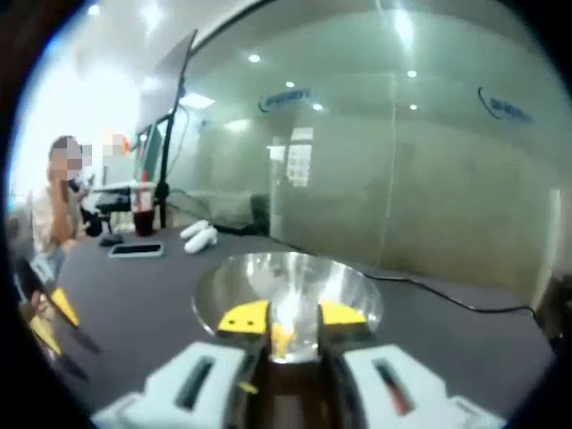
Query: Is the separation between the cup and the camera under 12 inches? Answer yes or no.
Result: No
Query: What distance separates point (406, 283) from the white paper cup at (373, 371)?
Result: This image doesn't seem to have a white paper cup in it.
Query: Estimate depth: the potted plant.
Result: This image doesn't seem to have a potted plant in it.
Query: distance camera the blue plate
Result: I can't answer that: there isn't a blue plate in the photo.
